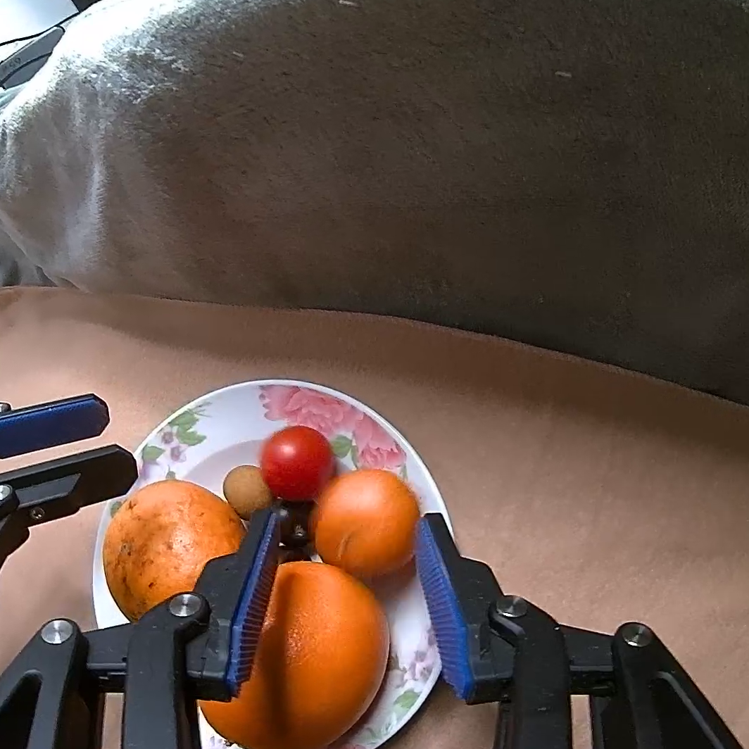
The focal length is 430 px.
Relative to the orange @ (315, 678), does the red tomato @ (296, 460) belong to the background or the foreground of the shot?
the background
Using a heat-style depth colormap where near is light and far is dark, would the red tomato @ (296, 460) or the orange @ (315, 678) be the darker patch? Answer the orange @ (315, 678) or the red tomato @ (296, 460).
the red tomato
